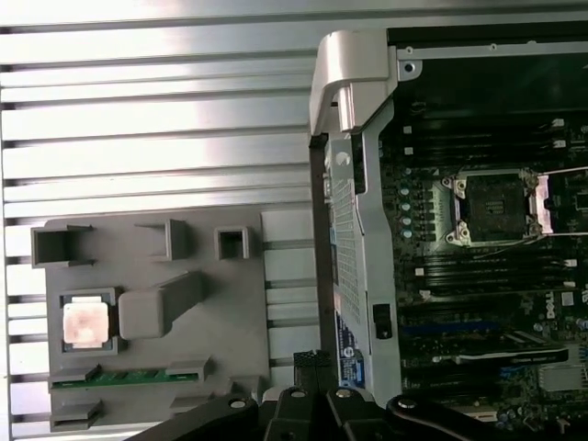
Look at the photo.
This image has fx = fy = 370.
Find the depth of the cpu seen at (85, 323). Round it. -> 35 centimeters
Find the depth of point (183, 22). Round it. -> 38 centimeters
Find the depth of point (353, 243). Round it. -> 24 centimeters
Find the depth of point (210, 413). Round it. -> 10 centimeters
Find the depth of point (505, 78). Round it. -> 26 centimeters
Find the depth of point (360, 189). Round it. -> 22 centimeters
